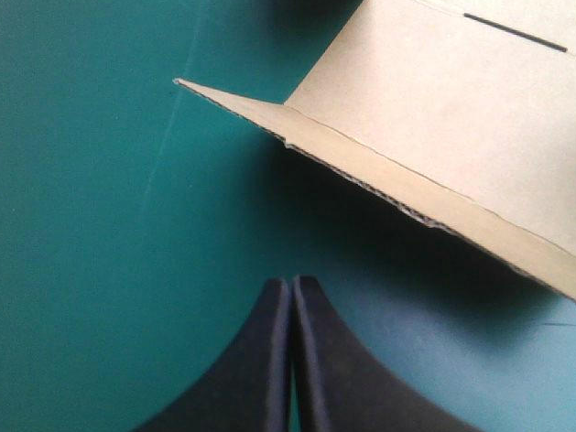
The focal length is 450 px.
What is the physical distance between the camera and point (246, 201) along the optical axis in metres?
0.25

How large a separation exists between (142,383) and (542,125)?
9.33 inches

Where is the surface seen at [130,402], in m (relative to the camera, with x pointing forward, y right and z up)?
(0.229, -0.077, -0.091)

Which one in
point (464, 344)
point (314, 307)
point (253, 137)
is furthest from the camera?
point (253, 137)

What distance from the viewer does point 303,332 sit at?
0.295 feet

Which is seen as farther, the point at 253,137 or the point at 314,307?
the point at 253,137

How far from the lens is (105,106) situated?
0.972 ft

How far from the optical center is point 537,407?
19.1 centimetres

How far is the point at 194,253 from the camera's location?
0.25 meters

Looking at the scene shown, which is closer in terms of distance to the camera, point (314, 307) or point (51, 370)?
point (314, 307)

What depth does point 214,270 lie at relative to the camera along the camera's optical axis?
0.24m

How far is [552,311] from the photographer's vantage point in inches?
7.91

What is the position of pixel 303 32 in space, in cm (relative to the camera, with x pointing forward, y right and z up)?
(28.1, 1.0, 11.6)

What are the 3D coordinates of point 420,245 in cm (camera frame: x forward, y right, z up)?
(22.2, 6.4, -1.4)

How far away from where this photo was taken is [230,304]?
234mm

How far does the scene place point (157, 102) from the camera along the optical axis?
0.29 m

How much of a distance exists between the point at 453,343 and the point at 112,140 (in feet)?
0.74

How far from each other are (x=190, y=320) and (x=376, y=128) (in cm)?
14.2

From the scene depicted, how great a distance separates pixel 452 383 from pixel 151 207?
180 mm

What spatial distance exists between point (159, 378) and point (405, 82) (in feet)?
0.67

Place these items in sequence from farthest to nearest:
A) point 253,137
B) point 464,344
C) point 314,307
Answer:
point 253,137
point 464,344
point 314,307

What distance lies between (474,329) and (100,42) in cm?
29.9

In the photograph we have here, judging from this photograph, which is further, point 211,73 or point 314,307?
point 211,73
